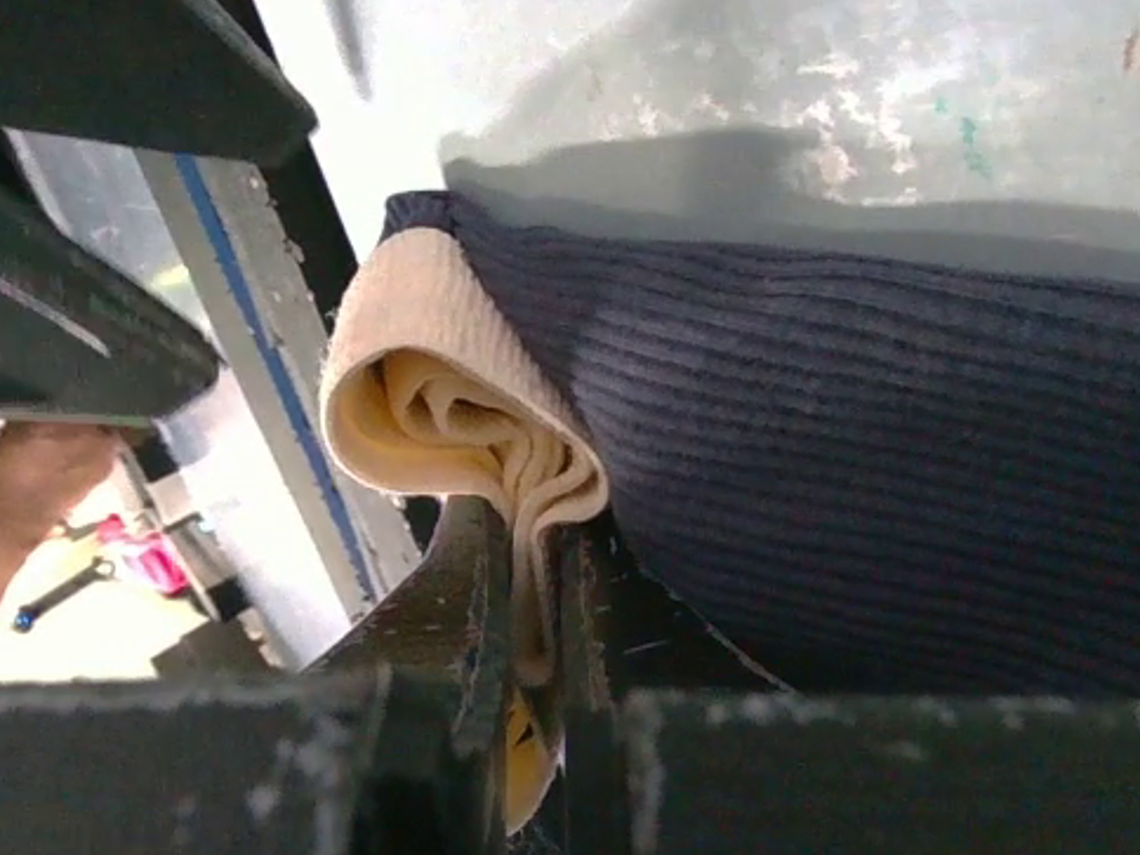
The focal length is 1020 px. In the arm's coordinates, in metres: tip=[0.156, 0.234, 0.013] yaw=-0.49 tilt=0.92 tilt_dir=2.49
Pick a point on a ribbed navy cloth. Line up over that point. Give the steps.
Ribbed navy cloth: at (985, 484)
Spot straight below the gripper: (587, 472)
Gap right in the picture: about 0.057 m
Gap up in the picture: about 0.053 m
Picture right, in the arm's axes = (cos(yaw), sin(yaw)) = (cos(-0.49), sin(-0.49)) = (0.882, -0.471)
Picture up, in the arm's axes = (-sin(yaw), cos(yaw)) = (0.471, 0.882)
Move = gap right * picture right + gap up * picture up = 0.057 * (0.882, -0.471) + 0.053 * (0.471, 0.882) = (0.075, 0.020) m
Goal = tip + move = (0.156, 0.234) + (0.075, 0.020) = (0.231, 0.254) m
Length of the move = sqrt(0.075^2 + 0.020^2) = 0.078 m
Lined up before moving (within 0.02 m)? 0.078 >= 0.02, so no
